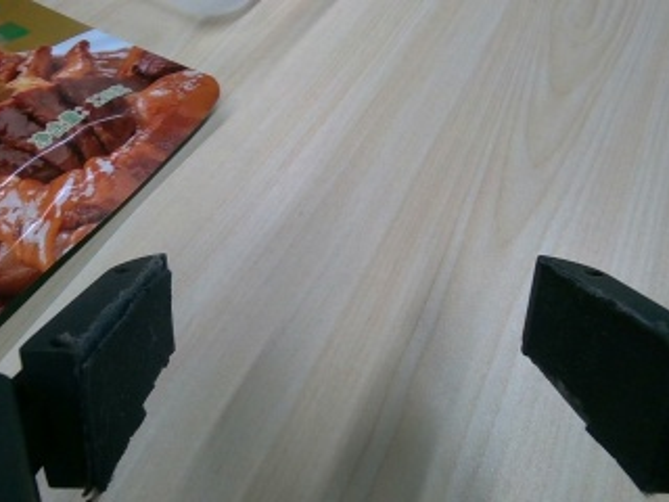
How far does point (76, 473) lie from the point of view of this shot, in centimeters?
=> Approximately 6.4 centimeters.
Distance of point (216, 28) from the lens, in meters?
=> Approximately 0.202 meters.
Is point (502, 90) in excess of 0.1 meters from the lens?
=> Yes.
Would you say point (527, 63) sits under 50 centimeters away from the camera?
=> Yes.
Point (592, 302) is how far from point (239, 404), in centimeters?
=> Approximately 9.2 centimeters.
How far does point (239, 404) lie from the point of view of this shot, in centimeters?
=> Approximately 12.7 centimeters.
